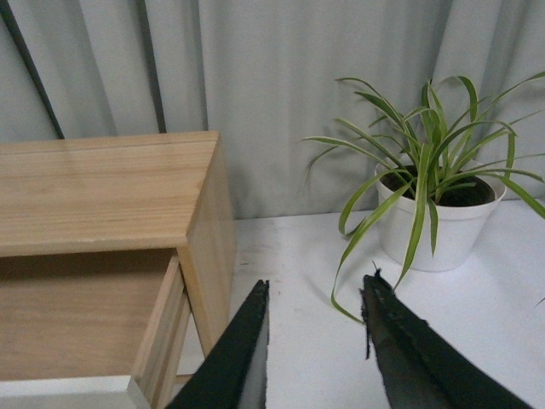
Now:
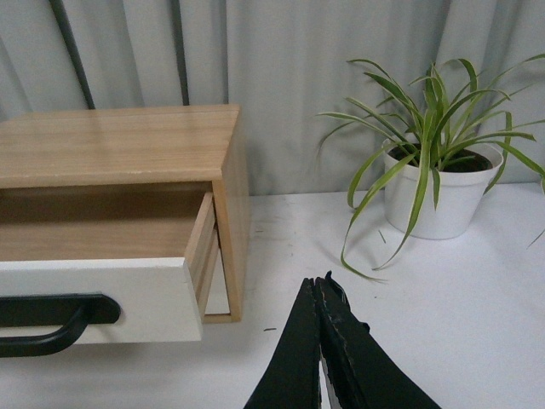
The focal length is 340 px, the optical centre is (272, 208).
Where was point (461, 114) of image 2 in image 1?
[461, 137]
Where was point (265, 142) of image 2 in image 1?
[249, 165]
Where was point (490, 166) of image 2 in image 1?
[492, 195]
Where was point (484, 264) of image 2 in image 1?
[486, 302]
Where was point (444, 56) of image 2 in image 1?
[442, 73]
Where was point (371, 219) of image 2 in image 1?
[365, 248]
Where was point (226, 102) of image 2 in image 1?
[205, 127]
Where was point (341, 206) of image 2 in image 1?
[332, 232]
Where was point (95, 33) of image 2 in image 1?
[57, 56]
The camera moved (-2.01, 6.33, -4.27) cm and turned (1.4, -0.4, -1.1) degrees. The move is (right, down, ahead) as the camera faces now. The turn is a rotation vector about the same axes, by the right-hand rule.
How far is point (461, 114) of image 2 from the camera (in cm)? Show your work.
In image 1: (461, 137)
Lens distortion: small
Corrected for the turn = (461, 137) rotated by (-1.4, 0.4, 1.1) degrees = (464, 149)
Shift in y = 149 - 114 = 35 px
Pixels from centre = 149 - 208 = -59 px
Depth = (focal length · move down - pixels from centre · move ahead) / shift = (340 · 6.33 - (-59) · (-4.27)) / 35 = (2152.2 - 251.93) / 35 = 1900.27 / 35 = 54.3 cm
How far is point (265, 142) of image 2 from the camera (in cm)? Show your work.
In image 1: (249, 165)
Lens distortion: small
Corrected for the turn = (249, 165) rotated by (-1.4, 0.4, 1.1) degrees = (252, 173)
Shift in y = 173 - 142 = 31 px
Pixels from centre = 173 - 208 = -35 px
Depth = (focal length · move down - pixels from centre · move ahead) / shift = (340 · 6.33 - (-35) · (-4.27)) / 31 = (2152.2 - 149.45) / 31 = 2002.75 / 31 = 64.6 cm
